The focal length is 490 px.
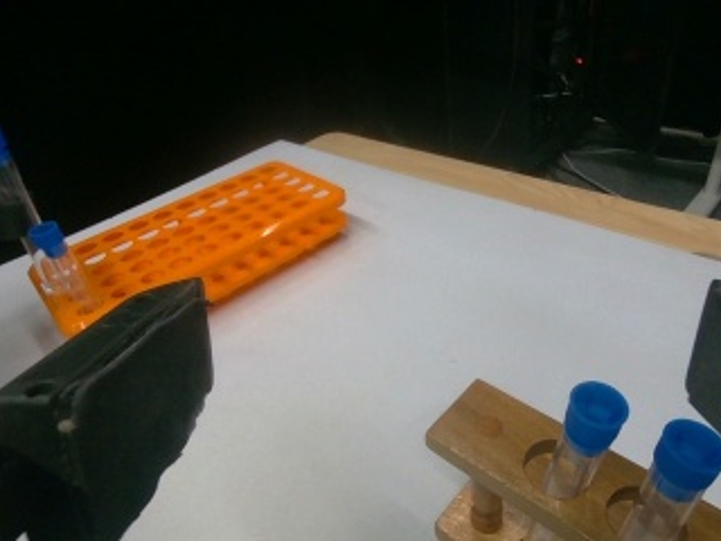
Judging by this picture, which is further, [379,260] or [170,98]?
[170,98]

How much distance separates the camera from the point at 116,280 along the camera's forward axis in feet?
1.249

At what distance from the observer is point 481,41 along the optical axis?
58.10 inches

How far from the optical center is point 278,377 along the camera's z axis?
0.338 m

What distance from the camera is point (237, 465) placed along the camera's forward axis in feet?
0.942

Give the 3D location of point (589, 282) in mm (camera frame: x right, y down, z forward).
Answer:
(177, 10, 365)

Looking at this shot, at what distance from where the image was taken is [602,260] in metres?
0.383

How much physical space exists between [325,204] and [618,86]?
1.766 m

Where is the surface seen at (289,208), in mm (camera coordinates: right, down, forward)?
(-60, -54, 432)

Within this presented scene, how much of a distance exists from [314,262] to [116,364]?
1.254ft

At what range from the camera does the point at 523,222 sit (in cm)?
44.5

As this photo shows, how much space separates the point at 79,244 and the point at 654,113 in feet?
5.436

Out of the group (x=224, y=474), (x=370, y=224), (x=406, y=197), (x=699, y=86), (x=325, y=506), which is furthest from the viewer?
(x=699, y=86)

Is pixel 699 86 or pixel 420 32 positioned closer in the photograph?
pixel 420 32

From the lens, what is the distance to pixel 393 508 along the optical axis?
250mm

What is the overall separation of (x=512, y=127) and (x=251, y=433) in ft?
5.075

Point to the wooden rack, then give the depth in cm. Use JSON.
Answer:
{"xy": [496, 442], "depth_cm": 17.5}

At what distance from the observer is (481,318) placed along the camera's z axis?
352 mm
